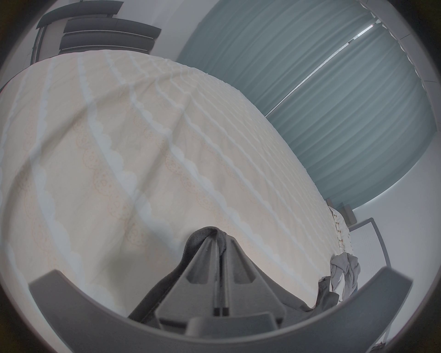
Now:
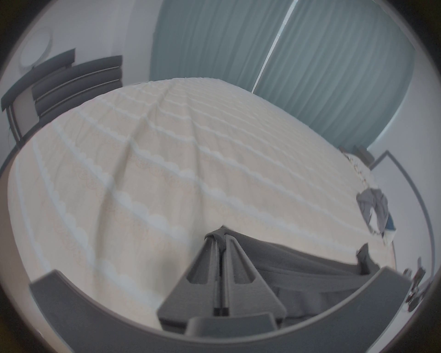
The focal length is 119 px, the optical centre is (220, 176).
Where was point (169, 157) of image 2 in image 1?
[120, 145]
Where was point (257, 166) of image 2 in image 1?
[240, 201]
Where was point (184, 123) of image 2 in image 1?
[171, 111]
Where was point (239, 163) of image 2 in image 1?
[217, 189]
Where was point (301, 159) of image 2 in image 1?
[293, 204]
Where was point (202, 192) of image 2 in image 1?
[136, 218]
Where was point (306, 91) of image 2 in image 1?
[316, 136]
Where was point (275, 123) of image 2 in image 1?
[277, 155]
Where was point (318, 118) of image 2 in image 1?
[317, 165]
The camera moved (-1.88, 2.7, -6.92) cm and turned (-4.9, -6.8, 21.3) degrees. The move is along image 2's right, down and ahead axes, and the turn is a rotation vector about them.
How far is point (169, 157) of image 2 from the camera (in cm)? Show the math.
In image 1: (120, 145)
Lens distortion: too large to triangulate
Depth ~ 18.4 cm
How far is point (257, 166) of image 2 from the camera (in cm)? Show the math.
In image 1: (240, 201)
Lens distortion: small
Without the rotation = (240, 201) rotated by (4.9, 6.8, -21.3) degrees = (260, 180)
Shift in y = 180 - 166 = 14 px
Pixels from centre = 180 - 176 = 4 px
Depth = (focal length * move down - pixels from centre * move ahead) / shift = (119 * 2.7 - 4 * (-6.92)) / 14 = (321.3 - (-27.68)) / 14 = 348.98 / 14 = 24.9 cm
